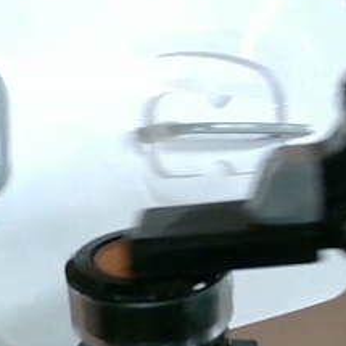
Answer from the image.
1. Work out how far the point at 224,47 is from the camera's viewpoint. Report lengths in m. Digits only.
0.374
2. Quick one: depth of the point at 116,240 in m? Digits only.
0.133
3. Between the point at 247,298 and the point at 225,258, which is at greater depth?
point at 247,298
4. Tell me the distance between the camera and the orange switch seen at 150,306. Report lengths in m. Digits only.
0.115
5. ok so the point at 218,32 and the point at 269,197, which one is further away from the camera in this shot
point at 218,32
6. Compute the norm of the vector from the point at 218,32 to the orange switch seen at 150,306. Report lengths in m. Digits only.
0.281
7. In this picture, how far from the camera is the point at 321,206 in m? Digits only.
0.121
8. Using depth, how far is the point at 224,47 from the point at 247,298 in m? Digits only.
0.162
